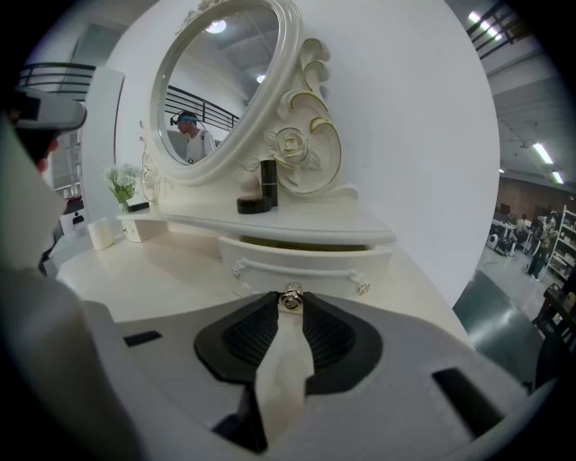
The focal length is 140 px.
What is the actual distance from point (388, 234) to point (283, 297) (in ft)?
0.349

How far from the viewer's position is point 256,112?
19.1 centimetres

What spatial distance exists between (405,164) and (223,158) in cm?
36.4

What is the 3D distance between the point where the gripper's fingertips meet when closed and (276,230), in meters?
0.052

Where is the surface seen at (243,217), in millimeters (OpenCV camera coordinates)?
(-56, -11, 159)

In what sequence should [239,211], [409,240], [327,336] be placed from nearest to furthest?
1. [327,336]
2. [239,211]
3. [409,240]

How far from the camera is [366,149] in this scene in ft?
0.723

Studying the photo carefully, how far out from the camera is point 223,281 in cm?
18.0

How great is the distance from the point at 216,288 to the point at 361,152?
338 millimetres

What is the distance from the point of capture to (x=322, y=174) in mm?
212

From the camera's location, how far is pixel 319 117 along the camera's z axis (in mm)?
182

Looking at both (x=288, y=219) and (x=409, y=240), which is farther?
(x=409, y=240)

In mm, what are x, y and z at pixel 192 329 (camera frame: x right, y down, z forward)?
(-50, 53, 50)

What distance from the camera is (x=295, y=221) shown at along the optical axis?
0.142m

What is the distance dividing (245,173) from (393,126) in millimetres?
309

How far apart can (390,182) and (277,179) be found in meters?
0.223

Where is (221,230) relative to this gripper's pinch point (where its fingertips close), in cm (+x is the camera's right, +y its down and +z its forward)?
(-7.0, -4.9, 3.7)

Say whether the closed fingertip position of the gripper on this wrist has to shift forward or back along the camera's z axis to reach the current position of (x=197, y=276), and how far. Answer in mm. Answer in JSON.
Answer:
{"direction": "forward", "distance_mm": 78}

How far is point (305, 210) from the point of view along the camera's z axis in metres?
0.188

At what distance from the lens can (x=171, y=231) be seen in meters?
0.355

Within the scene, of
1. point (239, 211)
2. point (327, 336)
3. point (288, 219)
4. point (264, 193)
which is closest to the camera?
point (327, 336)

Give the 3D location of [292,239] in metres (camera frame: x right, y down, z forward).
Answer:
(0.002, 0.011, 0.113)

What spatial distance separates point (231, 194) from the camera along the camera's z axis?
27.3cm

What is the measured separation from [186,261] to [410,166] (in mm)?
484

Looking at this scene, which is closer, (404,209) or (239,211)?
(239,211)

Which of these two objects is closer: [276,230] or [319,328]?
[319,328]

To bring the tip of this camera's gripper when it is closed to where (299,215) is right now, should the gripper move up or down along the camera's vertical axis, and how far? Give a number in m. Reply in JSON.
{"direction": "up", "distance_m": 0.066}
